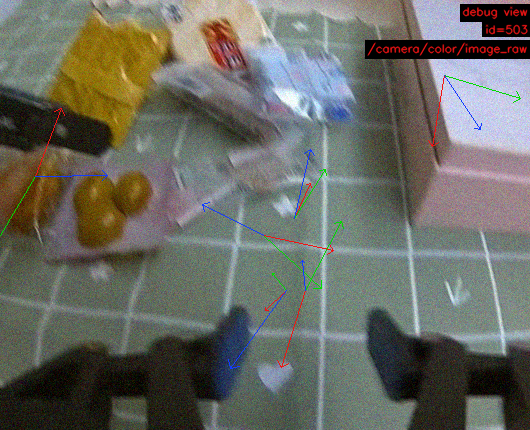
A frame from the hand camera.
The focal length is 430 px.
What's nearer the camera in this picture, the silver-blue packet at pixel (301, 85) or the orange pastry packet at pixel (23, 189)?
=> The orange pastry packet is nearer.
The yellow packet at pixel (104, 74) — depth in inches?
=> Roughly 10.8 in from the viewpoint.
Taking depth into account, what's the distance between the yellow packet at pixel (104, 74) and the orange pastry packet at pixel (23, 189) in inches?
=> My estimate is 3.8 in.
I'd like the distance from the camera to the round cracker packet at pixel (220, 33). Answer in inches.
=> I'd say 12.1 in.
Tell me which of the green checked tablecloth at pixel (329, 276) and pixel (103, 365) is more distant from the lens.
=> The more distant is the green checked tablecloth at pixel (329, 276).
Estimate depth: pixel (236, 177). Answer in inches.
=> Close to 10.1 in.
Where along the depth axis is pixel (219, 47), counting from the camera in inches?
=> Roughly 11.9 in.
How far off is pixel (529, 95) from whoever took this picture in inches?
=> I'd say 12.1 in.
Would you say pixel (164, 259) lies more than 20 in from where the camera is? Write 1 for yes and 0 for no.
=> 0
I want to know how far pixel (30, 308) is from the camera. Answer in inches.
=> It's roughly 8.4 in from the lens.
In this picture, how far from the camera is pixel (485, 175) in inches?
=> Somewhere near 7.6 in.
